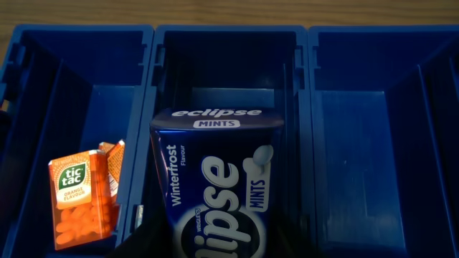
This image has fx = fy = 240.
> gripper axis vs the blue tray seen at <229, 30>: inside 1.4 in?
no
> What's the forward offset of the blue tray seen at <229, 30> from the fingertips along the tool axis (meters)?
0.093 m from the fingertips.
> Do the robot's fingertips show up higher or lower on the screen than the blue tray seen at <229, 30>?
In the image, the robot's fingertips appear lower than the blue tray seen at <229, 30>.
